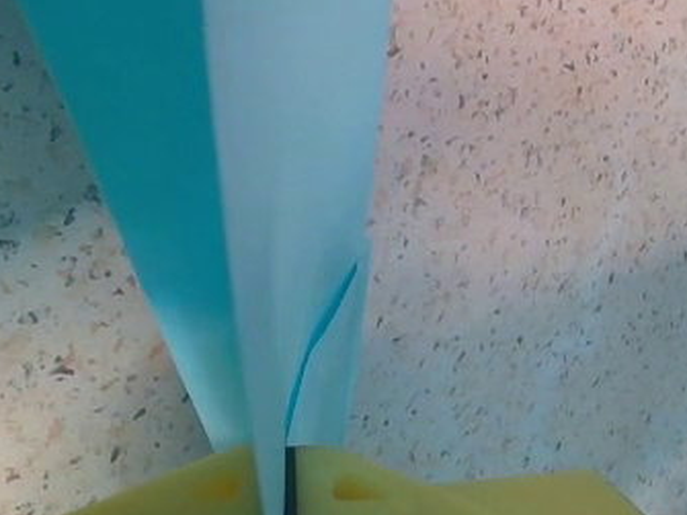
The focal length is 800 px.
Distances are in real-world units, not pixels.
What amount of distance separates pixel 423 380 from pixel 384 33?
0.090 meters

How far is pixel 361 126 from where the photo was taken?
0.153m

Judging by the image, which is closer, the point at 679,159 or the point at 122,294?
the point at 122,294

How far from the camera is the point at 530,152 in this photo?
20.4 cm

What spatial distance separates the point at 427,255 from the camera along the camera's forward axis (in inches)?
7.43

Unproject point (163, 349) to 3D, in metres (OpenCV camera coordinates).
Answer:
(-0.033, 0.016, 0.143)

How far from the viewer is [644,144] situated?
245 millimetres

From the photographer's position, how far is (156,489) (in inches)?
3.06

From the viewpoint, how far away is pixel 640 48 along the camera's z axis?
22.5 cm

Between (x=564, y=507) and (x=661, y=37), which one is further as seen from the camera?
(x=661, y=37)

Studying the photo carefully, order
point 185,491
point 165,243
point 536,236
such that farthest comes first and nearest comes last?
point 536,236, point 165,243, point 185,491

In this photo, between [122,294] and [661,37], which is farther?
[661,37]

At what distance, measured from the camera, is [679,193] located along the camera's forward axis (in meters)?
0.274

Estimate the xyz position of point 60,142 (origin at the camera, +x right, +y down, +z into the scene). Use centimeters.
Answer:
(-4.3, -1.7, 11.6)

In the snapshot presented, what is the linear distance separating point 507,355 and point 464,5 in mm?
103

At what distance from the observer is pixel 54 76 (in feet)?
0.349

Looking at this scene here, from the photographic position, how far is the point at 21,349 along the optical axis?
0.124 metres

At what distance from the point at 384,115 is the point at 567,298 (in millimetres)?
106

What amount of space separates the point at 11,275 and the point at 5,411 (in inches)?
0.91

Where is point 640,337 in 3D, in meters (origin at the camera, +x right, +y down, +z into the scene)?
(0.102, 0.027, 0.289)

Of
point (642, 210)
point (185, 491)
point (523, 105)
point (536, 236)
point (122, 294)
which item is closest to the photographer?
point (185, 491)

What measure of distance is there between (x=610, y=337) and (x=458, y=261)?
3.84 inches

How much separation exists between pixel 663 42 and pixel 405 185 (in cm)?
10.9
